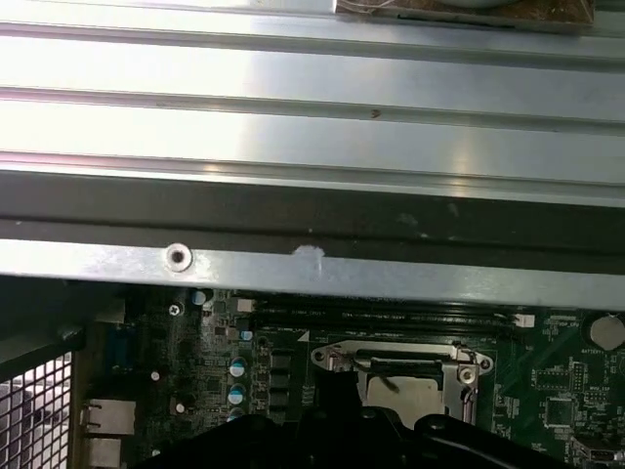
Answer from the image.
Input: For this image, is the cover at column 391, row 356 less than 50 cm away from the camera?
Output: Yes
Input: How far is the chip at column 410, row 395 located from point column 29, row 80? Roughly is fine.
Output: About 29 cm
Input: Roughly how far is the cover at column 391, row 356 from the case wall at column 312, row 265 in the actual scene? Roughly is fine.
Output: About 16 cm
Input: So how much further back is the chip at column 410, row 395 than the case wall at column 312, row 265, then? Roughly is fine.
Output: About 14 cm
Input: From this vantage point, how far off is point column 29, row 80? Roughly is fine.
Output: About 24 cm
